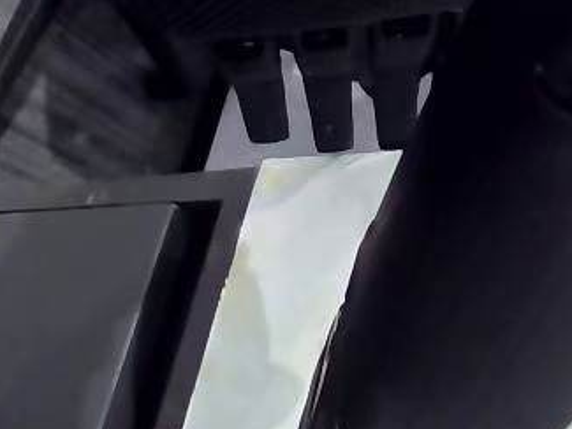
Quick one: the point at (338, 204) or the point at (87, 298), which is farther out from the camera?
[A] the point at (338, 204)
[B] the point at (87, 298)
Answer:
B
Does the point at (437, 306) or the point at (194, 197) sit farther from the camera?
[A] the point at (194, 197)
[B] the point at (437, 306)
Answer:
A
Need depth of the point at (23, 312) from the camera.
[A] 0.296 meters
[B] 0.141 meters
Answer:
A
